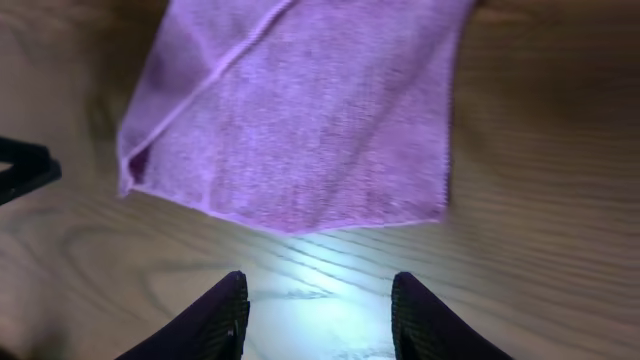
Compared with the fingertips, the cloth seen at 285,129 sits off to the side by 2.2 centimetres to the left.
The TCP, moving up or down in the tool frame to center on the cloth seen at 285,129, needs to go 1.0 centimetres up.
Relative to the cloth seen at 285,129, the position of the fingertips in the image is lower.
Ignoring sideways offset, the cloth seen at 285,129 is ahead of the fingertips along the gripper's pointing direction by 14.3 centimetres.
